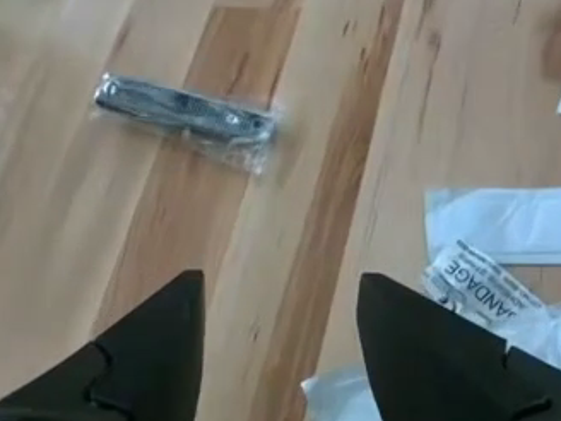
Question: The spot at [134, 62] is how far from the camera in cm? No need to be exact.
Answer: 26 centimeters

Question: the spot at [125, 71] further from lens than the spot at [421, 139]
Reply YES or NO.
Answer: YES

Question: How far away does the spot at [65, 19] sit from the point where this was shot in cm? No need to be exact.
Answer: 28 centimeters

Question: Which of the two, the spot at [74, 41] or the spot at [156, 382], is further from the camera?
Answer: the spot at [74, 41]

